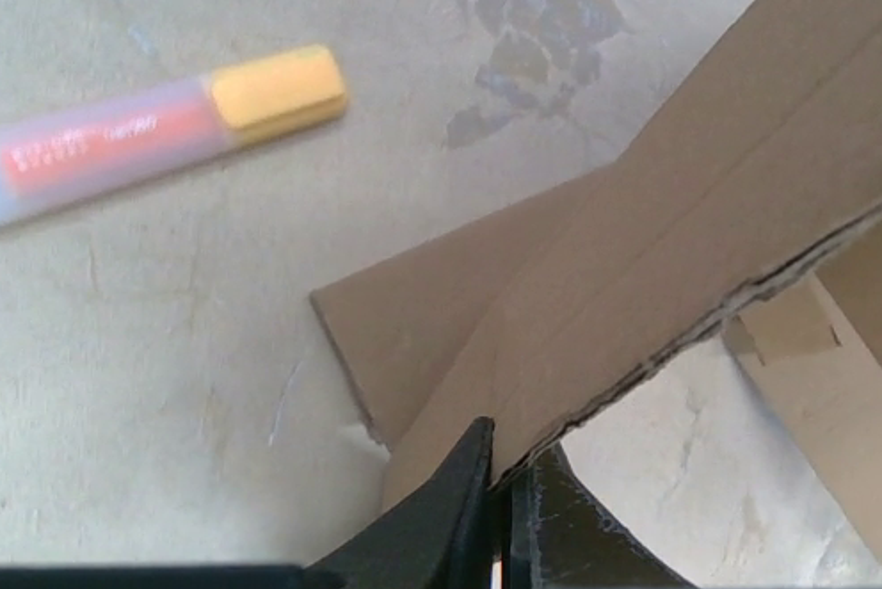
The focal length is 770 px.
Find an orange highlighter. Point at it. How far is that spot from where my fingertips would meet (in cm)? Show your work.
Where the fingertips would meet: pixel (512, 424), depth: about 14.8 cm
Orange highlighter: pixel (0, 175), depth: about 19.2 cm
Ahead = object depth - fingertip depth = 19.2 - 14.8 = 4.4 cm
Right of the fingertips: about -13.3 cm
Down from the fingertips: about -5.5 cm
Distance = sqrt(ahead^2 + right^2 + down^2) = sqrt(4.4^2 + (-13.3)^2 + (-5.5)^2) = 15.0 cm
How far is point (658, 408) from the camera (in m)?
0.364
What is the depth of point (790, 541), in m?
0.432
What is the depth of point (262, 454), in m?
0.244
